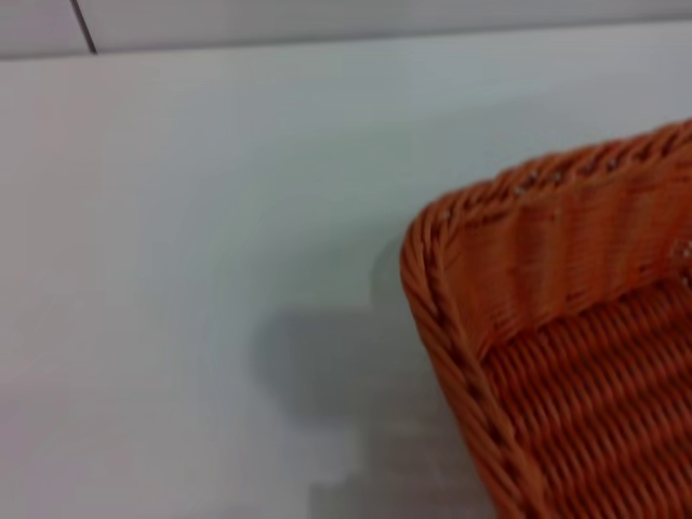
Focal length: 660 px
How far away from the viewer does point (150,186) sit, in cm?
Its depth is about 36.6cm.

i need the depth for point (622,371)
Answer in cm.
Estimated at 29.8cm.

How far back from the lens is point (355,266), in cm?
I'd say 33.8cm.

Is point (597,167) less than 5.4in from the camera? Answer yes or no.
No

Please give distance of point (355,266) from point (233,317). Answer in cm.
The distance is about 6.7cm.

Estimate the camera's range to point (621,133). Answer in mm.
Estimated at 386mm.

